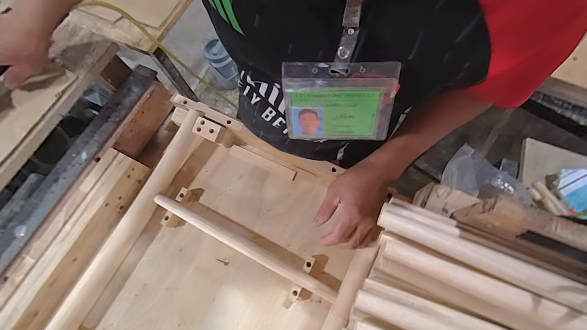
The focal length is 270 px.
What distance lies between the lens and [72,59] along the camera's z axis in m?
0.529

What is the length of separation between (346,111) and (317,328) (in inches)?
15.77

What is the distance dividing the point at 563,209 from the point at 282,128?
0.650 meters

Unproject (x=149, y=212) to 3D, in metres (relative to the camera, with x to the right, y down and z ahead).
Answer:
(-0.293, 0.097, 0.544)

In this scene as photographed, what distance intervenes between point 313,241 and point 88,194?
1.442 ft

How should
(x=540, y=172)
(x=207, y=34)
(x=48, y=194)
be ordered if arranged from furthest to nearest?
(x=207, y=34) → (x=540, y=172) → (x=48, y=194)

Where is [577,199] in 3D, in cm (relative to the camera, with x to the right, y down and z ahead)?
(63.3, 7.6, 59.8)

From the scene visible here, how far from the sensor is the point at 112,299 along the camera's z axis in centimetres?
51.4

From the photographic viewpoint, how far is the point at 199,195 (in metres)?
0.570

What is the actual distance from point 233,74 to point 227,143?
1.064m

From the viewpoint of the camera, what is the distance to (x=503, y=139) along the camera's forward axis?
134.3 centimetres

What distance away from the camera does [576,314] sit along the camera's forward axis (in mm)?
254

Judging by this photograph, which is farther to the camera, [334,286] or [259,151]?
[259,151]

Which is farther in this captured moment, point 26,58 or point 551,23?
point 26,58

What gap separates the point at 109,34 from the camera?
0.847 m

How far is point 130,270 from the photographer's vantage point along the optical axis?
52.7 cm

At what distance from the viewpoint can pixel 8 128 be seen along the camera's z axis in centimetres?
47.8

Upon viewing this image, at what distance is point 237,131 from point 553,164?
2.433 feet

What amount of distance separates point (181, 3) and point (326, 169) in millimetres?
762

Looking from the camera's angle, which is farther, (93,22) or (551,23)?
(93,22)

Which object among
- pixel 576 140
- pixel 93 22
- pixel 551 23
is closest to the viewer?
pixel 551 23

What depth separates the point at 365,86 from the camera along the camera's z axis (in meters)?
0.240

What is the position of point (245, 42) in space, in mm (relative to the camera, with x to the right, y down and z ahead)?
(-52, -133, 291)
